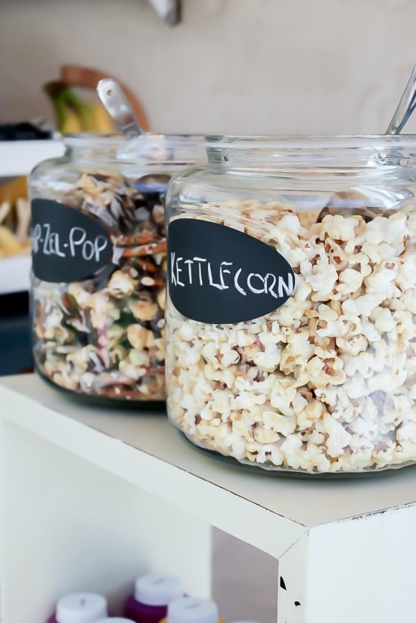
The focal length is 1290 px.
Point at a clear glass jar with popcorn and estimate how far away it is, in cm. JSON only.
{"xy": [104, 263], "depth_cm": 106.0}
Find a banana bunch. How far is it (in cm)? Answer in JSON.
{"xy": [78, 112], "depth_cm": 173.7}
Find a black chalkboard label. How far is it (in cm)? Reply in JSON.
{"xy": [224, 272], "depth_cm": 93.7}
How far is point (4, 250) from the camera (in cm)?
160.5
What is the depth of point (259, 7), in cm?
137.1
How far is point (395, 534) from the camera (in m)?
0.92
